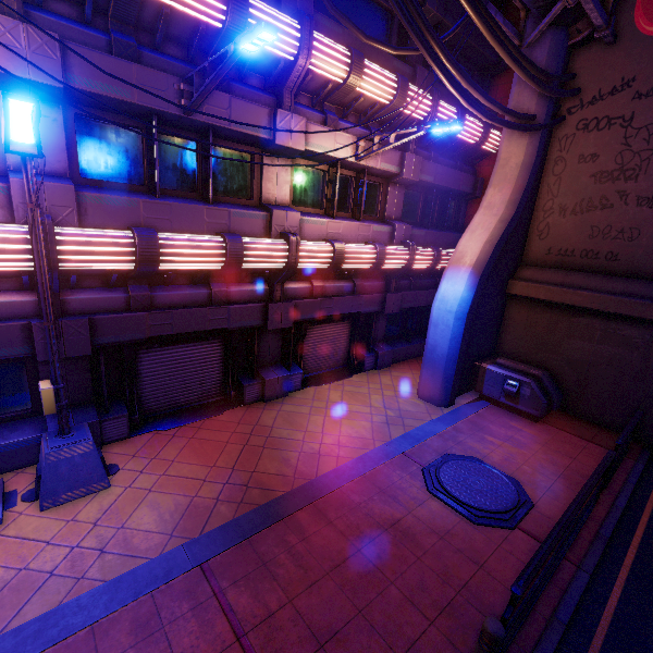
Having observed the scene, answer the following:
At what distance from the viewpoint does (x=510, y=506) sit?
272 inches

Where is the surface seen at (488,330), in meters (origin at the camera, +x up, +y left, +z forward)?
(-0.14, -5.54, 12.05)

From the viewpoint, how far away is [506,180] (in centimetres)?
1071

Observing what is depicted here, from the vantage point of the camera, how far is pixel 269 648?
4314 mm

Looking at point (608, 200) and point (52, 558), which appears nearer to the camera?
point (52, 558)

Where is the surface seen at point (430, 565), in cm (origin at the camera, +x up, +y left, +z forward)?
(-388, -168, 564)

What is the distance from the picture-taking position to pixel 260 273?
9.57 meters

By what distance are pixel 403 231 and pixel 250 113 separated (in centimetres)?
641

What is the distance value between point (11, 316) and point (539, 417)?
1316cm

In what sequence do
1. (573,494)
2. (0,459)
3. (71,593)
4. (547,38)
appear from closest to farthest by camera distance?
(71,593) < (0,459) < (573,494) < (547,38)

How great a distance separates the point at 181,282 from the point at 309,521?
6.00 meters

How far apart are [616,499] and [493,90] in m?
14.9

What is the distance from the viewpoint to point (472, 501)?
699 centimetres

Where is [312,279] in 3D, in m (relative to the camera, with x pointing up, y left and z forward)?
(1.47, 0.44, 10.90)

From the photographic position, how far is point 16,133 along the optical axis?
435 cm

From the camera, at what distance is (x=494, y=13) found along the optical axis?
30.1 ft

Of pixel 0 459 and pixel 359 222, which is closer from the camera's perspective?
pixel 0 459

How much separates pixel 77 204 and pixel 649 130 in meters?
14.1

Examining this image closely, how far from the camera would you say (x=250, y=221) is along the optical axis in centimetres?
867

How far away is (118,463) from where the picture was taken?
724 centimetres

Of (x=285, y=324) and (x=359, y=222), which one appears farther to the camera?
(x=359, y=222)

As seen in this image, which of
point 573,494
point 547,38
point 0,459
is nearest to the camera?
point 0,459

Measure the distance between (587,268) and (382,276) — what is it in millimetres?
6349
